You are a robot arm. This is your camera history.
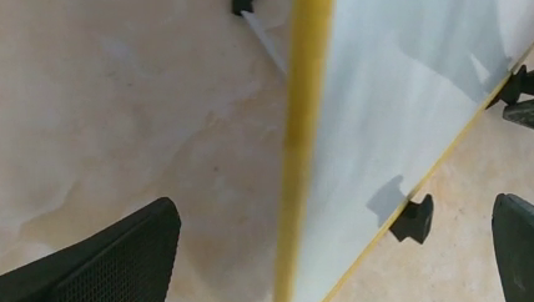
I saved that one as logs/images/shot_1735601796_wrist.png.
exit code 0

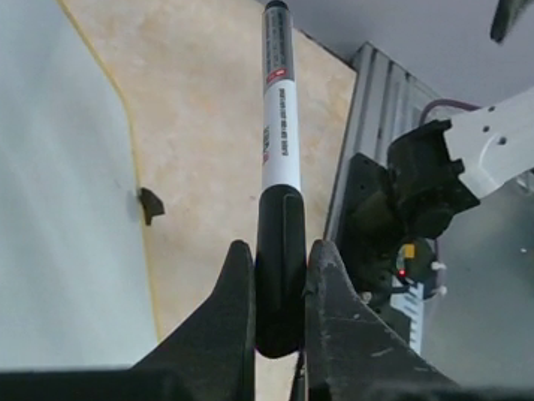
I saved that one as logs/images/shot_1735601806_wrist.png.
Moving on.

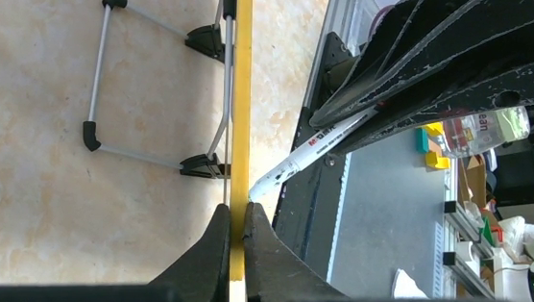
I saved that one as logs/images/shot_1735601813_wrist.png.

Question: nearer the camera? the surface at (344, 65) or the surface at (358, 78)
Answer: The surface at (358, 78)

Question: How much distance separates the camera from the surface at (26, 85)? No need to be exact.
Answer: 32 cm

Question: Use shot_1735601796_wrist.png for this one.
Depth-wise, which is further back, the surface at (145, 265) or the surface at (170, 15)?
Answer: The surface at (170, 15)

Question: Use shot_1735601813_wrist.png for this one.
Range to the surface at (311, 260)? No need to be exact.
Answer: 55 cm

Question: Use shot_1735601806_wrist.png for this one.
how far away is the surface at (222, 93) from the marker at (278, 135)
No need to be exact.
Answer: 52 cm

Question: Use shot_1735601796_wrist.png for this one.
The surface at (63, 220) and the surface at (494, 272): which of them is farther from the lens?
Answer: The surface at (494, 272)

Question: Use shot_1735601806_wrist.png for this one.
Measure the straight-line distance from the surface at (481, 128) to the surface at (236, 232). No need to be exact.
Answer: 24 cm

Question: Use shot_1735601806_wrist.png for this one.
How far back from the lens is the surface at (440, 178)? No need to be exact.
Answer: 56 cm

